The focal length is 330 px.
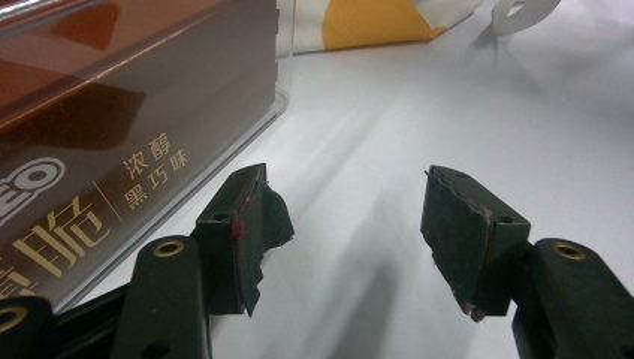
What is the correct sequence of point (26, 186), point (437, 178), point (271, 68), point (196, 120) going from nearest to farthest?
1. point (26, 186)
2. point (437, 178)
3. point (196, 120)
4. point (271, 68)

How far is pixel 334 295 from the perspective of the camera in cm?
11.5

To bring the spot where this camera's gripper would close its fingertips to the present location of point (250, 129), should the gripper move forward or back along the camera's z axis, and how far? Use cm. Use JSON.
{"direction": "forward", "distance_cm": 3.7}

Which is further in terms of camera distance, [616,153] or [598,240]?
[616,153]

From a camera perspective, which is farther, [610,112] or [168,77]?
[610,112]

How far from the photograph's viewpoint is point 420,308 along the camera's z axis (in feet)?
0.379

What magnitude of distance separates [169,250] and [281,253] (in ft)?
0.199

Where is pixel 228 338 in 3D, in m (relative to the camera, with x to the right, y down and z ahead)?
(-0.028, 0.050, 0.103)

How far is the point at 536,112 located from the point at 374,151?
4.34 inches

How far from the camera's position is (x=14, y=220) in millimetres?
71

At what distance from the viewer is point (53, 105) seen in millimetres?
69

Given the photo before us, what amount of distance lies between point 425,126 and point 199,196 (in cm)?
11.8

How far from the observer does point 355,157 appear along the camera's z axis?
0.153 m

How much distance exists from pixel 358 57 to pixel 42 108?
6.61 inches

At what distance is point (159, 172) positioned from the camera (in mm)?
107

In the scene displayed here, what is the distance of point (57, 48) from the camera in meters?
0.067

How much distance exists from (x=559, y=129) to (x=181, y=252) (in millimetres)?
209

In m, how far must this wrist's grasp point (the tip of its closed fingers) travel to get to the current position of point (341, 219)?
0.026

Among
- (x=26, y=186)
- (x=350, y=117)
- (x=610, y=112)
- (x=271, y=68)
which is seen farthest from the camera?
(x=610, y=112)

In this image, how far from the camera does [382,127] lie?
0.167 m

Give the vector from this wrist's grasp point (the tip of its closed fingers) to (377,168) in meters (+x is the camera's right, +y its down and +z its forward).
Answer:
(0.018, -0.007, 0.039)

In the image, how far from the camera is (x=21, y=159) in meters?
0.067

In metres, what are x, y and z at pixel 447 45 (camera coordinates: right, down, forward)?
(0.089, -0.092, 0.221)

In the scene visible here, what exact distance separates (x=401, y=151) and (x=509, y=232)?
9.5 centimetres

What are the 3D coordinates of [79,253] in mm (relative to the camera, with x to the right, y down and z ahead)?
(-68, 21, 92)

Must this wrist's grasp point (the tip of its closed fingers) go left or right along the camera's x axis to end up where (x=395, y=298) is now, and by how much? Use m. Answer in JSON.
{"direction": "right", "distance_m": 0.018}

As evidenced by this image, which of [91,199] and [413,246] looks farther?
[413,246]
